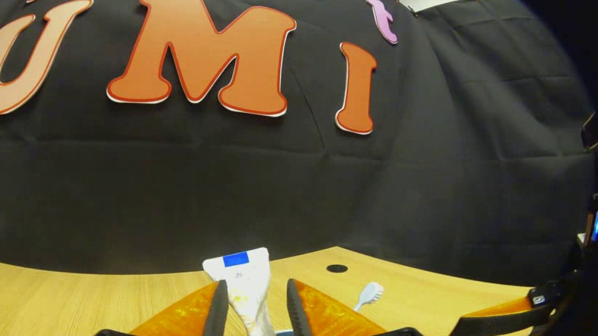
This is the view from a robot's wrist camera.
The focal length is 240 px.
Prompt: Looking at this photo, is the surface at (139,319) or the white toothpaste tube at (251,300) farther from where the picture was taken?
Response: the surface at (139,319)

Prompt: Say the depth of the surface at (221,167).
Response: 17.4in

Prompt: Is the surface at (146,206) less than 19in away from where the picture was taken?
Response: yes

